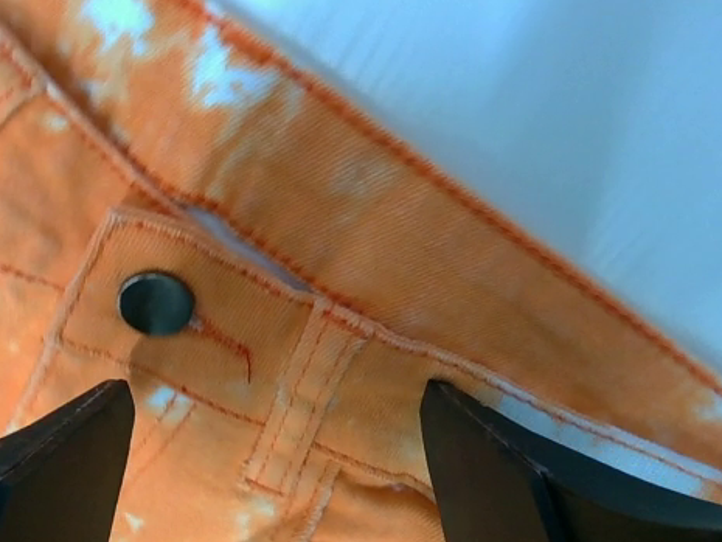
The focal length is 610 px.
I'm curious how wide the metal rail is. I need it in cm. I can't spot any metal rail.
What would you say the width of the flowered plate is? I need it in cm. The camera can't see the flowered plate from here.
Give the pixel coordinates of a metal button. [159, 302]
